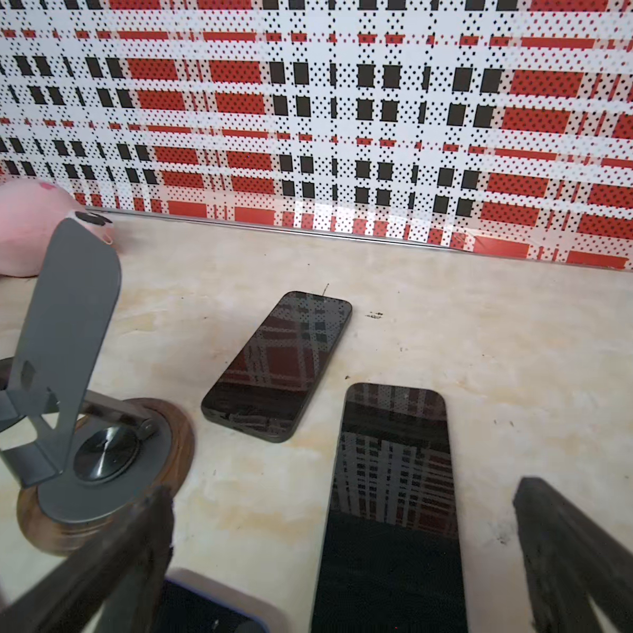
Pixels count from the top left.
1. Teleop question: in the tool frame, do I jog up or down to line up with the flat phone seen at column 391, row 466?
Shift down.
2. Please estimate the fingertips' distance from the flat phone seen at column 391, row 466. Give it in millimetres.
The gap is 128 millimetres.
